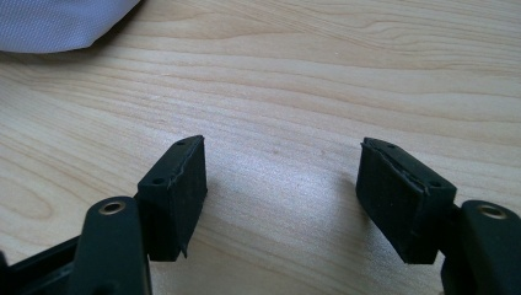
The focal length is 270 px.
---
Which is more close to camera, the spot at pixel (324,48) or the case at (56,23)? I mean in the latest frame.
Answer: The case at (56,23)
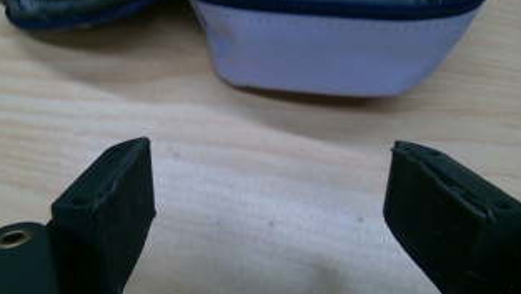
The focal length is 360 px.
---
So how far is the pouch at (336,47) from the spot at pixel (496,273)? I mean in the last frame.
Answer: 90 mm
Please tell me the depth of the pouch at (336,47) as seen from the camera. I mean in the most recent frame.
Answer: 135 mm
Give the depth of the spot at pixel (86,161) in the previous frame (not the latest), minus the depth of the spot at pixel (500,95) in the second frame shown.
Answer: -62 mm
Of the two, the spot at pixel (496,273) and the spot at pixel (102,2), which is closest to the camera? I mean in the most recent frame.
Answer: The spot at pixel (496,273)
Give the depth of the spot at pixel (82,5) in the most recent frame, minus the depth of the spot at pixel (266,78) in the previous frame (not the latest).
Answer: 21 mm
